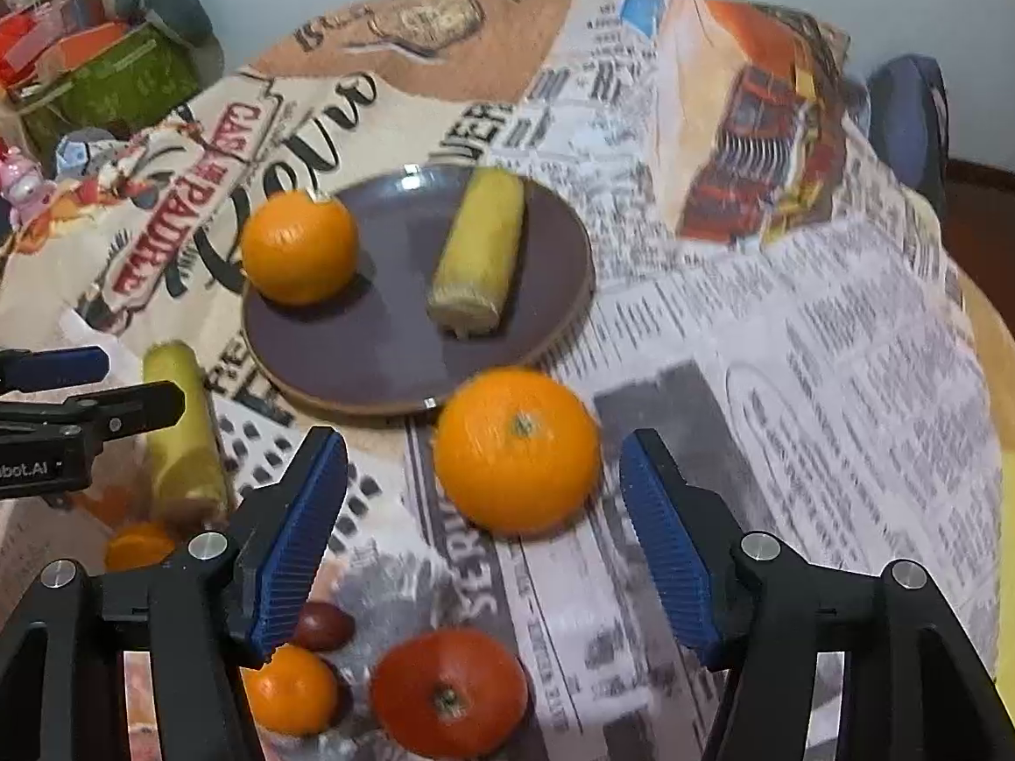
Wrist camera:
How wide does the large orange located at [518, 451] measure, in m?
0.066
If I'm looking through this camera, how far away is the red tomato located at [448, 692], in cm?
12.8
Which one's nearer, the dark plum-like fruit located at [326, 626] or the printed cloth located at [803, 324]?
dark plum-like fruit
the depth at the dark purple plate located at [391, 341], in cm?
27.5
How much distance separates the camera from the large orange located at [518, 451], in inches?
7.2
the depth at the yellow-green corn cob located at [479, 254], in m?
0.266
